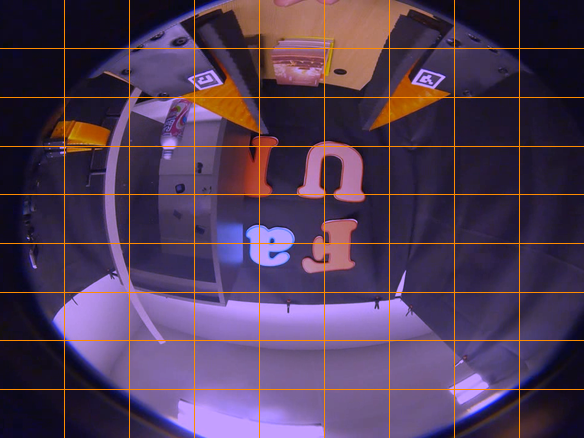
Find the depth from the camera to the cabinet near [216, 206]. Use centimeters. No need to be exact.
Looks like 42 cm.
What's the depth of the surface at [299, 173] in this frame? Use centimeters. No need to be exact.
That's 81 cm.
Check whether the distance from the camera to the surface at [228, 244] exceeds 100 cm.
no
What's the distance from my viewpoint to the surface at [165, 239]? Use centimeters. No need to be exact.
The surface at [165, 239] sits about 69 cm away.
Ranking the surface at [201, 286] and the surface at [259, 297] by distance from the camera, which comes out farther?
Looks like the surface at [259, 297].
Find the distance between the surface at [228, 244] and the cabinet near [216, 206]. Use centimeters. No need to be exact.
Around 17 cm.
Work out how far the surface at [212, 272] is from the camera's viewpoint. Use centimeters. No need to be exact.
57 cm from the camera.
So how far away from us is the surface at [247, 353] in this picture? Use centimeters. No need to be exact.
About 171 cm from the camera.
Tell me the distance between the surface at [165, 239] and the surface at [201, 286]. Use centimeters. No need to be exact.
My estimate is 36 cm.
